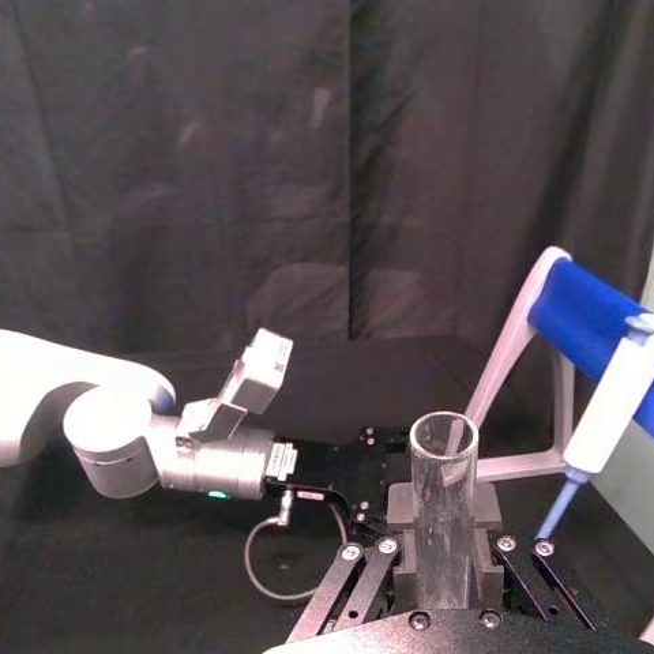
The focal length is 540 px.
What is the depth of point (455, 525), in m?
0.137
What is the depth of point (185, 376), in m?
0.757
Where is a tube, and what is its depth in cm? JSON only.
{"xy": [443, 435], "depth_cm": 13.9}
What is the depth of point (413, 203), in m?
0.810
